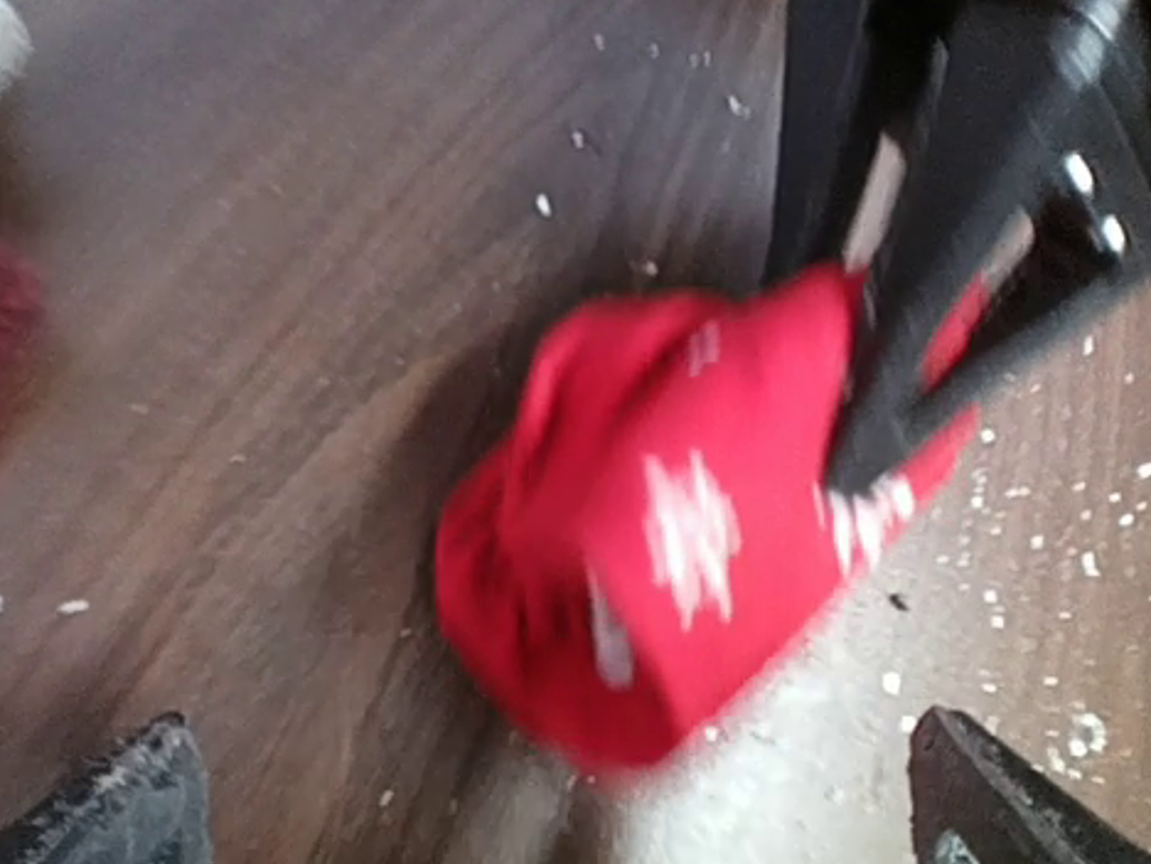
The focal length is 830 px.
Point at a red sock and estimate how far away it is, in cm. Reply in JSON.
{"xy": [645, 542], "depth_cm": 9.1}
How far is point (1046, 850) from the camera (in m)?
0.060
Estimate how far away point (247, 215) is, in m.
0.150
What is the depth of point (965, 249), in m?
0.103
